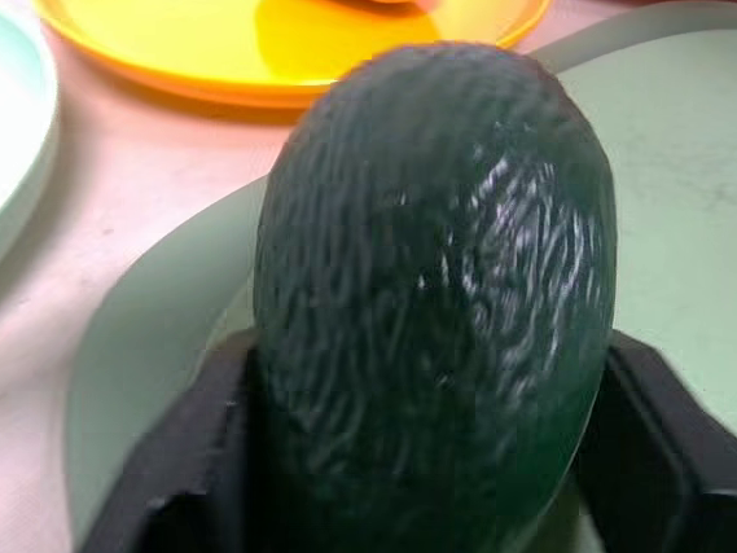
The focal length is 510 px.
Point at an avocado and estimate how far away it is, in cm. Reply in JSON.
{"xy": [437, 267], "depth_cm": 6.1}
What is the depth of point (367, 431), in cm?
6.1
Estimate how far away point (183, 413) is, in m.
0.068
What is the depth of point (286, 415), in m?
0.067
